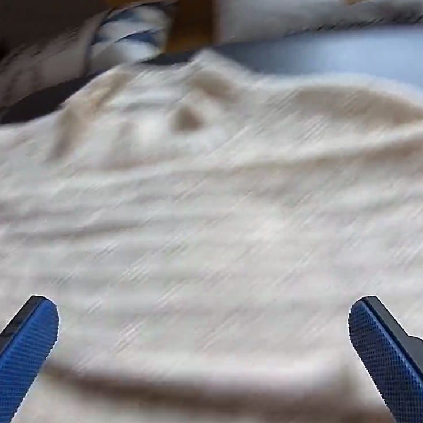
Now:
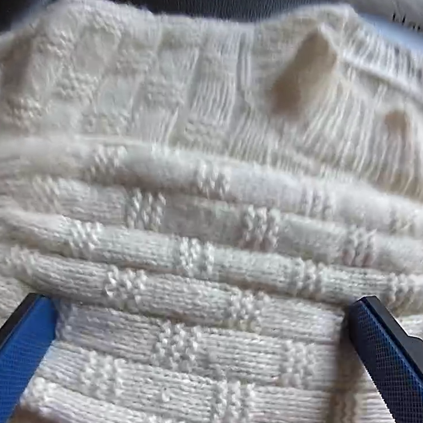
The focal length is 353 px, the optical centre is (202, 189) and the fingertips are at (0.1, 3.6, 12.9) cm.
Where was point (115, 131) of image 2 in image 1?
out of view
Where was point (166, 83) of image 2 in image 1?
[15, 163]
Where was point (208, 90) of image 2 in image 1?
[33, 158]
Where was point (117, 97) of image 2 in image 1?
out of view
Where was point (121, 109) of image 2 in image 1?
out of view
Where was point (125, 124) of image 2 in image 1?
out of view
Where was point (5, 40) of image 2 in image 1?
out of view
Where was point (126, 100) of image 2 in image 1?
out of view
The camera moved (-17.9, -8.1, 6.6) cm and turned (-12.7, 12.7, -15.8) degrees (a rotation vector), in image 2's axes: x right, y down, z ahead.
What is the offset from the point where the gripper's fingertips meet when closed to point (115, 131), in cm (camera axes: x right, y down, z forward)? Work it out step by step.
In image 1: out of view, so can't triangulate
Estimated depth ≈ 14.3 cm
Right of the camera = (x - centre x) * depth / focal length = (115 - 202) * 14.3 / 353 = -3.5 cm
Down from the camera = (y - centre y) * depth / focal length = (131 - 189) * 14.3 / 353 = -2.3 cm
From the fingertips = (right, down, depth) - fingertips = (-3.5, -2.3, 14.3) - (0.1, 3.6, 12.9) = (-3.6, -5.9, 1.4) cm
If I closed now, would that point be between the fingertips? no
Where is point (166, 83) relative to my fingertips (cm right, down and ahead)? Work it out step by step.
In image 1: (15, 163)
Lens distortion: too large to triangulate
Estimated depth ≈ 15.6 cm
Right of the camera ≈ -1.6 cm
Down from the camera ≈ -4.9 cm
From the fingertips = (right, down, depth) - fingertips = (-1.6, -4.9, 15.6) - (0.1, 3.6, 12.9) = (-1.7, -8.5, 2.7) cm
If I closed now, would that point be between the fingertips? no
